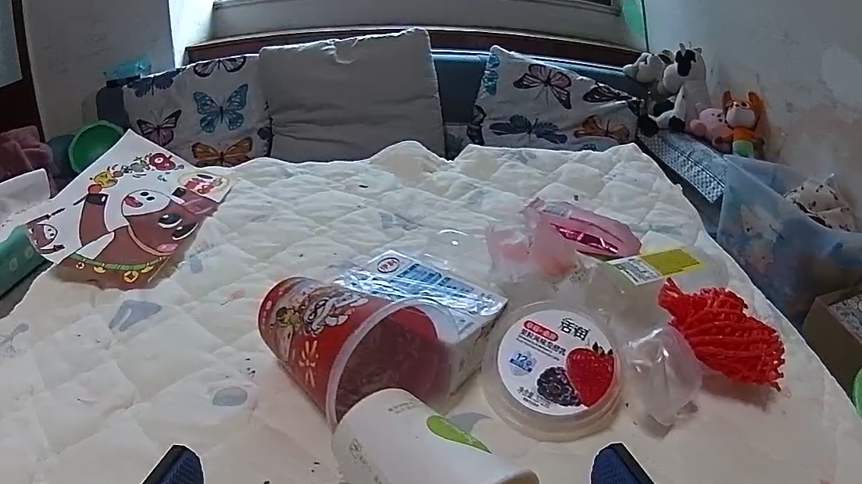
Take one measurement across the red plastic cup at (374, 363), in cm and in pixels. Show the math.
True span: about 11.6 cm
Endpoints: (265, 341), (447, 379)
Span in the image = sqrt((447 - 265)^2 + (379 - 341)^2) = 186 px
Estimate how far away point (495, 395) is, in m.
0.29
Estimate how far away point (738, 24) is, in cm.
110.9
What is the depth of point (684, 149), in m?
1.33
